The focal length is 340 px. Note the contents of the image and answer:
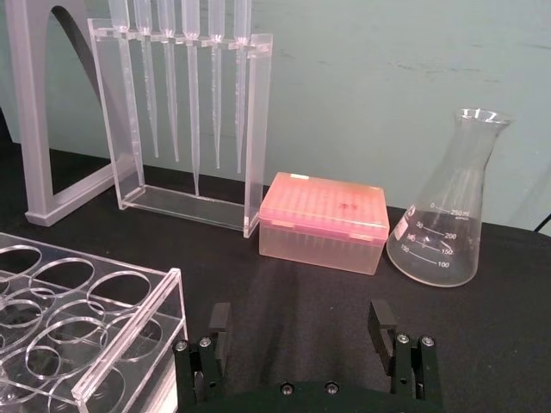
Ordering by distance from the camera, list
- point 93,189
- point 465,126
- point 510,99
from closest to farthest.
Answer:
point 465,126 → point 93,189 → point 510,99

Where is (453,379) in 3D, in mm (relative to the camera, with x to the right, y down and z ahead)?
(128, 124, 242)

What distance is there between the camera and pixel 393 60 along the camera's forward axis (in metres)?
0.648

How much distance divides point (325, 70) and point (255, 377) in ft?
1.947

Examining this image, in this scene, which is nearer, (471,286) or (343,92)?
(471,286)

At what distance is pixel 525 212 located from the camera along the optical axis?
2.555 ft

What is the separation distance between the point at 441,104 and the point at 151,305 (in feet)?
2.269

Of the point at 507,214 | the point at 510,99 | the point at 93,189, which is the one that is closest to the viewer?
the point at 93,189

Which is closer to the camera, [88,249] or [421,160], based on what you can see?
[88,249]

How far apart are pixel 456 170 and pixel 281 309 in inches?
7.63

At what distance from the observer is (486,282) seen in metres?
0.337

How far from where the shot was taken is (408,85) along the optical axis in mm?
669

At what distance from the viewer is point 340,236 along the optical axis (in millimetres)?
313

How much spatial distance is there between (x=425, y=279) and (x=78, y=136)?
0.915 m

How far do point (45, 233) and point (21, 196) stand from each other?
0.325 feet

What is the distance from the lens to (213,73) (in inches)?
12.08

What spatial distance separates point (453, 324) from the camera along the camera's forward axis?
0.284m

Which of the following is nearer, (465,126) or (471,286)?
(465,126)

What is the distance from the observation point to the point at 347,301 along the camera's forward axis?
297 millimetres

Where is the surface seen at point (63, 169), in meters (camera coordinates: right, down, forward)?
(-0.297, -0.053, 0.471)

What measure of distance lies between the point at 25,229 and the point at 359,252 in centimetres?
34.0

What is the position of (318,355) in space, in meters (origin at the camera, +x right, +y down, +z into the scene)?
(0.032, 0.109, 0.248)

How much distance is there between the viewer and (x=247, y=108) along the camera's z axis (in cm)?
32.7
